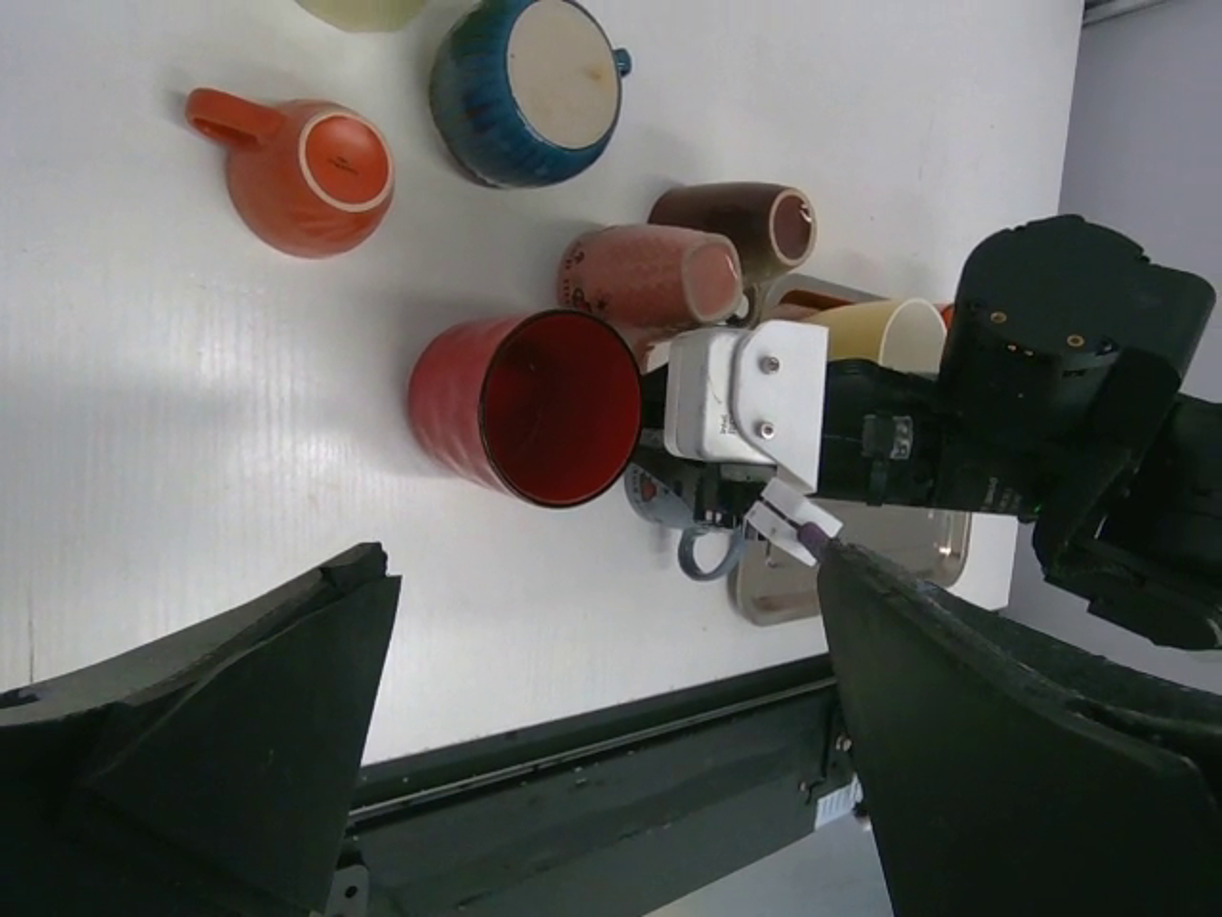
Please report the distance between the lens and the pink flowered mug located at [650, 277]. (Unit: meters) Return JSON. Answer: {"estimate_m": 0.371}
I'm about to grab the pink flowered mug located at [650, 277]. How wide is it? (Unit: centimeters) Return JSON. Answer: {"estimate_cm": 6.1}
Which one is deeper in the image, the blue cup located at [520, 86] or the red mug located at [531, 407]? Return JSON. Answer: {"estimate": "red mug"}
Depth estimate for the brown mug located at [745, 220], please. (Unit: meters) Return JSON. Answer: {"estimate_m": 0.407}
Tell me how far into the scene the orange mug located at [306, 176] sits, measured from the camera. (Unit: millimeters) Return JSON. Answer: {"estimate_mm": 280}
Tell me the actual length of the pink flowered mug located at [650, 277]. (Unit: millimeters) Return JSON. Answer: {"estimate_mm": 100}
